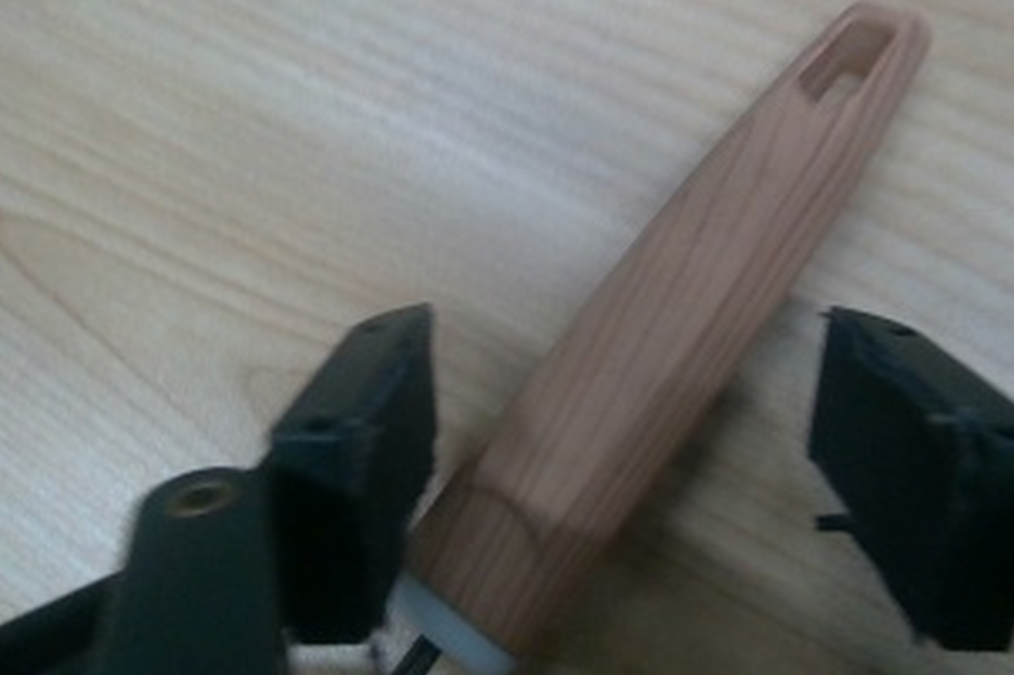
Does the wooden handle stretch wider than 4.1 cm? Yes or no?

No.

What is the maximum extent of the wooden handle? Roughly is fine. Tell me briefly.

12 cm.

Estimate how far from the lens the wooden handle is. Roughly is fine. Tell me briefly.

That's 11 cm.

